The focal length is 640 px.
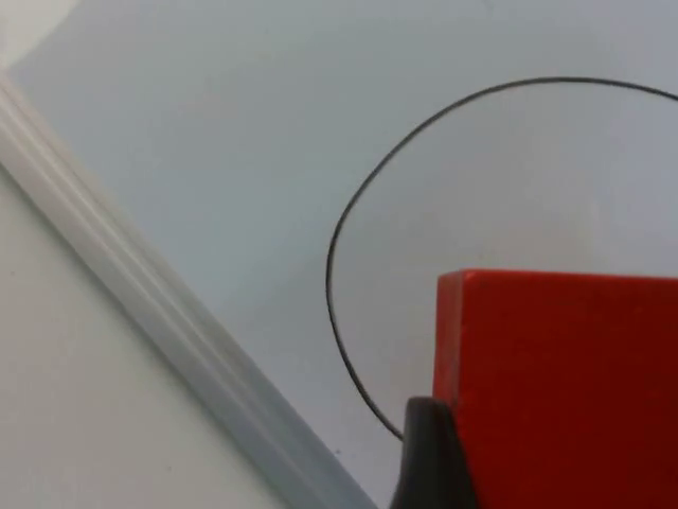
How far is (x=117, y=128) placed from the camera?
7.30 inches

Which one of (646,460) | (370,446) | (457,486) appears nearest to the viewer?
(457,486)

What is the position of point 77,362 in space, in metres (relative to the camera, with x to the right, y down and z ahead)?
(-0.075, 0.026, 0.188)

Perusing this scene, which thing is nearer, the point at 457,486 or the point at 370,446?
the point at 457,486

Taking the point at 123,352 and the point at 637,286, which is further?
the point at 123,352

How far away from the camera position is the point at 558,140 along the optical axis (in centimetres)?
17.6

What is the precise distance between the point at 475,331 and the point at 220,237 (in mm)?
93

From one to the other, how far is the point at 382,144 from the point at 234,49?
0.051m

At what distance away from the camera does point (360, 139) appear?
0.590 feet

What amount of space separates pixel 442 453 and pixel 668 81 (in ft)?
0.443

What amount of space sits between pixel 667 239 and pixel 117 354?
155 mm

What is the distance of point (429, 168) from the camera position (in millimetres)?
178

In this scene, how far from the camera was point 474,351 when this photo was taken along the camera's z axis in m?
0.110

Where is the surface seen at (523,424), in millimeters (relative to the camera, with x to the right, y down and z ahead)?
(31, 25, 108)

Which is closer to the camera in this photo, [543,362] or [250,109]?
[543,362]

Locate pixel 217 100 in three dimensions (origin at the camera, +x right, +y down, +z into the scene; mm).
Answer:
(-34, -49, 184)

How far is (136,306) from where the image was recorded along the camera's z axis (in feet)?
0.595

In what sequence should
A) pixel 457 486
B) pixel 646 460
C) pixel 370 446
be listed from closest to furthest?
pixel 457 486, pixel 646 460, pixel 370 446

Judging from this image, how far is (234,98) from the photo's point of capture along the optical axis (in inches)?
7.23

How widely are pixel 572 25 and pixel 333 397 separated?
0.395 feet

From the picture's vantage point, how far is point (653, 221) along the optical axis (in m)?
0.172

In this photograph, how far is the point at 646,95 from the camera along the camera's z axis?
0.575ft

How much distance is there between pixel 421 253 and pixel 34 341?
114 mm
